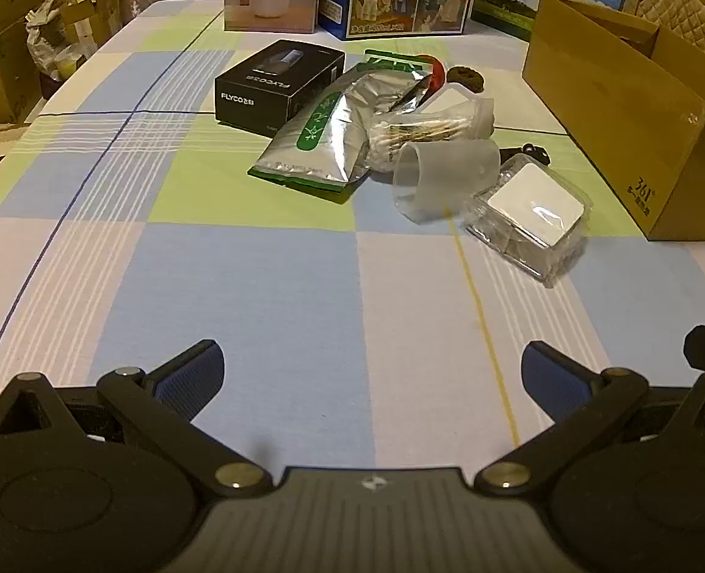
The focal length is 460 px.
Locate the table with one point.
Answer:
[264, 287]

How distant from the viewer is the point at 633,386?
8.0cm

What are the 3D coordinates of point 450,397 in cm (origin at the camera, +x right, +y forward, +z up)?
(4.9, 22.4, -5.7)

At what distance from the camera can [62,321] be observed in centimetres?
22.8

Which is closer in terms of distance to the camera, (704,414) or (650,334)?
(704,414)

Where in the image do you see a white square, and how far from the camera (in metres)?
(530,217), 0.281 metres

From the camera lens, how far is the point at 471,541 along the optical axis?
0.050 meters

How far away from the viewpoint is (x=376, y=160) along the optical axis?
1.080ft

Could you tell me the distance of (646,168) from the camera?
31.4 centimetres

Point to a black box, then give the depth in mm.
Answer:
(276,83), 362 mm

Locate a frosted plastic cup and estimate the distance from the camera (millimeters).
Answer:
(444, 174), 294 millimeters

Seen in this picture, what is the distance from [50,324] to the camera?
0.225m

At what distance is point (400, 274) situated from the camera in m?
0.280

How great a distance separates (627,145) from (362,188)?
0.788 feet

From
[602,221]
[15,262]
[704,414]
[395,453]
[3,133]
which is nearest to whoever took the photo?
[704,414]

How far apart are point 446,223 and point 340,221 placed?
2.95 inches

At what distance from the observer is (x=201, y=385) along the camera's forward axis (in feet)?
0.393

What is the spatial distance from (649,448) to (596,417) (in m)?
0.015

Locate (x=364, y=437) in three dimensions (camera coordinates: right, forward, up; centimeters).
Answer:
(0.5, 20.6, -7.1)

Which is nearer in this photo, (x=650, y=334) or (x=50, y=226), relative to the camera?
(x=650, y=334)

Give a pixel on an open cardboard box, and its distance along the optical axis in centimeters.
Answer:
(667, 122), 27.8 centimeters

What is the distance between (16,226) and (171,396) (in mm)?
277
